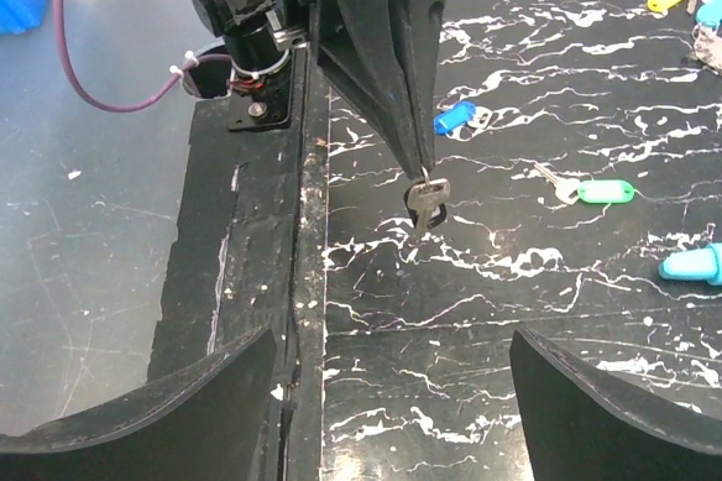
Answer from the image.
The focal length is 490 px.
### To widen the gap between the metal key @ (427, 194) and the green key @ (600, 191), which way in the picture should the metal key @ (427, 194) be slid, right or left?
Left

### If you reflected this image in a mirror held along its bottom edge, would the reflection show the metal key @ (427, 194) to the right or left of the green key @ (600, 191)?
Left

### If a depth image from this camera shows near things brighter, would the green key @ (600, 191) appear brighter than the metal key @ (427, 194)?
No

